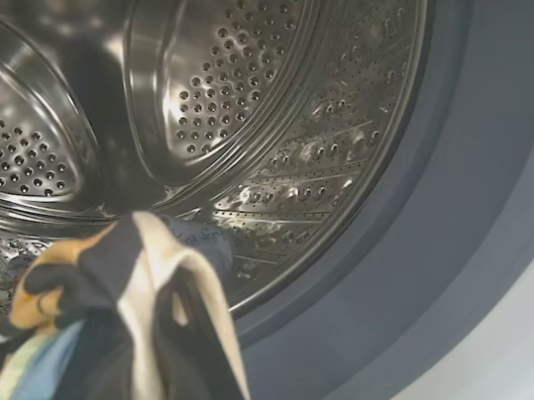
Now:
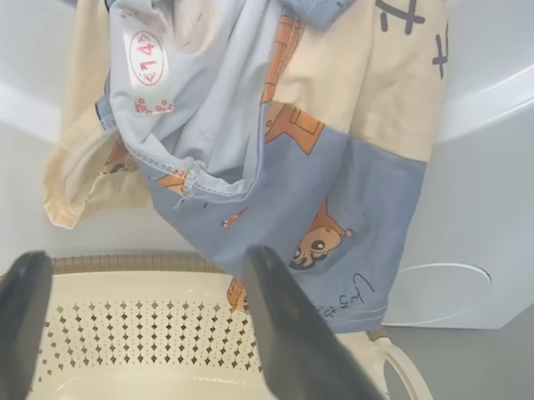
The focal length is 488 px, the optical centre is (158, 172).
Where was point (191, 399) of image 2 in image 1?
out of view
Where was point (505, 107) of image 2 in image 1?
out of view
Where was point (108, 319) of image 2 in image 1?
out of view
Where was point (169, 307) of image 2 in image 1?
out of view
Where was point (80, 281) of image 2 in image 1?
out of view
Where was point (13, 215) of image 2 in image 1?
out of view
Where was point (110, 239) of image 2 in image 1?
out of view
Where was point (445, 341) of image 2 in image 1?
out of view
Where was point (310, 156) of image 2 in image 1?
out of view
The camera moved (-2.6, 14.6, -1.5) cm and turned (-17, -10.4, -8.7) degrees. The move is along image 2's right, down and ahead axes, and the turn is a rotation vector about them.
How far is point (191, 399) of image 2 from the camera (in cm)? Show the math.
Same point in image 1: out of view, so can't triangulate
Depth ≈ 42.7 cm
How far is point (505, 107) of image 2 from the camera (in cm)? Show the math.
Same point in image 1: out of view, so can't triangulate
Depth ≈ 26.0 cm
